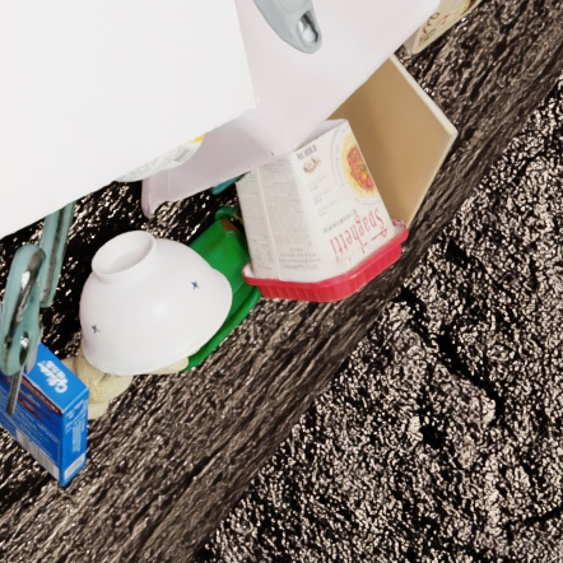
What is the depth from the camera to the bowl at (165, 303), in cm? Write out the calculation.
Edge pixels: (79, 302), (232, 302)
Actual size parallel to the image plane ≈ 11.0 cm
Size in the image = 232 - 79 = 153 px
Focal length ≈ 1170 px
Depth = focal length × actual size / size in the image = 1170 × 11.0 / 153 = 84.1 cm
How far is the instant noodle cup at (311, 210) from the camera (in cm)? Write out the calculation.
Edge pixels: (243, 276), (383, 198)
Actual size parallel to the image plane ≈ 13.1 cm
Size in the image = √((383 - 243)² + (276 - 198)²) = 160 px
Depth = focal length × actual size / size in the image = 1170 × 13.1 / 160 = 95.8 cm
